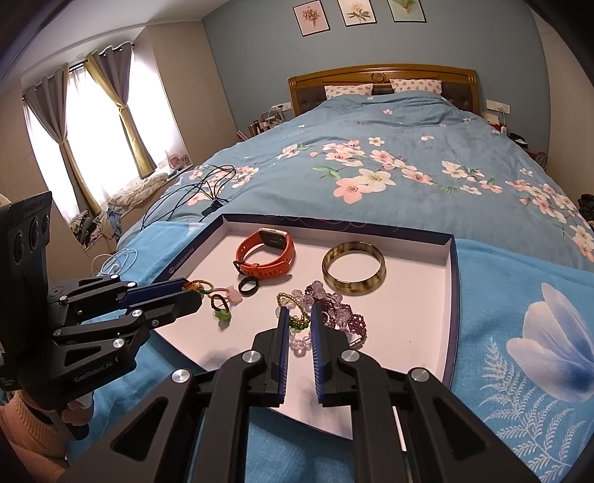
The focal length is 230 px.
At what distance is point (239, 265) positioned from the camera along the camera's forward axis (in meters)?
0.24

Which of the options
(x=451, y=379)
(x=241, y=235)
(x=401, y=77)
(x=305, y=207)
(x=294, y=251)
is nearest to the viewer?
(x=451, y=379)

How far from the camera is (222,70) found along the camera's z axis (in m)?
1.99

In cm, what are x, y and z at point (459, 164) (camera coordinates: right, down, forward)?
(53.2, -30.6, 56.8)

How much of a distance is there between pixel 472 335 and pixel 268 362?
16.1cm

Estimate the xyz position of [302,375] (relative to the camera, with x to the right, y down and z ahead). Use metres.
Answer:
(0.003, 0.088, 0.154)

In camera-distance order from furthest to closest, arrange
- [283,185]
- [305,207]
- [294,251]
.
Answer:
[283,185] > [305,207] > [294,251]

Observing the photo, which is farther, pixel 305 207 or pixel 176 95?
pixel 176 95

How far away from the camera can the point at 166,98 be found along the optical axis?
1640mm

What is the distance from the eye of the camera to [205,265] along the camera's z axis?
28.6 centimetres

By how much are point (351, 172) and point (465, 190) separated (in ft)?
0.95

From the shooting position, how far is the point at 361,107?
137.3 cm

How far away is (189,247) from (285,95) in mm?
2452

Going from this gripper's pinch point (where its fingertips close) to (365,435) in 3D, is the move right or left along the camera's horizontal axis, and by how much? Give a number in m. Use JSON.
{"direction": "right", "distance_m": 0.017}

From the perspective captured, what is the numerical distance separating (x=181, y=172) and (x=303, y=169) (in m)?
2.10

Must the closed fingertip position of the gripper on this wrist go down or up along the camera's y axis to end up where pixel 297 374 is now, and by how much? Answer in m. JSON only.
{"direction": "down", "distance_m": 0.051}

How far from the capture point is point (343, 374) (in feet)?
0.24

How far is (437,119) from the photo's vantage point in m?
1.06

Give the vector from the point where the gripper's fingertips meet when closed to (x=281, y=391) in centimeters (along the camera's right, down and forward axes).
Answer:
(-0.7, 0.9, -6.0)

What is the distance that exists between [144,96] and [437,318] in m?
2.92

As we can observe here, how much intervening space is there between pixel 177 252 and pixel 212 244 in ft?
0.21

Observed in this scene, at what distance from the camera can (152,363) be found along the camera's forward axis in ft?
0.60

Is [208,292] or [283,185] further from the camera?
[283,185]

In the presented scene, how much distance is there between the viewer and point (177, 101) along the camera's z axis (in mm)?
1754

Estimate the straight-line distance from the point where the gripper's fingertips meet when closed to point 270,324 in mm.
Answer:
75

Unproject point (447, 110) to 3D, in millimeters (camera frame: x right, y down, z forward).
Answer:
(1040, -1021, 1078)
